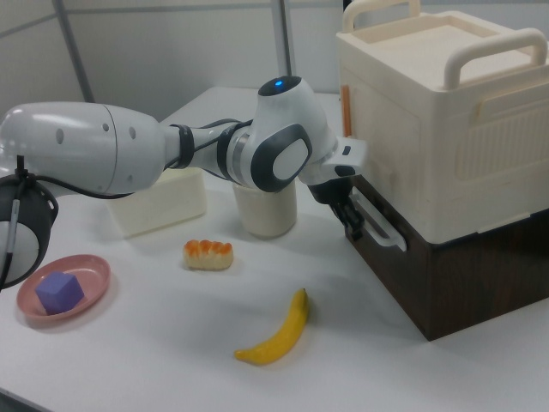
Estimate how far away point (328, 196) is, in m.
0.887
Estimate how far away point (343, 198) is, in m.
0.894
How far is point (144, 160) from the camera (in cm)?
61.5
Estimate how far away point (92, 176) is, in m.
0.588
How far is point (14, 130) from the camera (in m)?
0.546
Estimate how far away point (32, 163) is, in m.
0.548
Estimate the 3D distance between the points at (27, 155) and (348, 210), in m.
0.534
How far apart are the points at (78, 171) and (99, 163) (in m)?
0.024
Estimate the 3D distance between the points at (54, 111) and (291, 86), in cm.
33.7
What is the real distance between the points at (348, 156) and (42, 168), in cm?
45.9
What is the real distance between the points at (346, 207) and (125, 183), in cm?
42.1
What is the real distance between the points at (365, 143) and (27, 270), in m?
0.537
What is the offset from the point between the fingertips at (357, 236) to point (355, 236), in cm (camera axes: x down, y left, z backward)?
-0.1, 0.6, 2.0
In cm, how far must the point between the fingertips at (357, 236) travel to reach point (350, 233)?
2.7
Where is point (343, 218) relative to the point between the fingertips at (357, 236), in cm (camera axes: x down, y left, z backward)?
-3.6, 3.3, 5.3
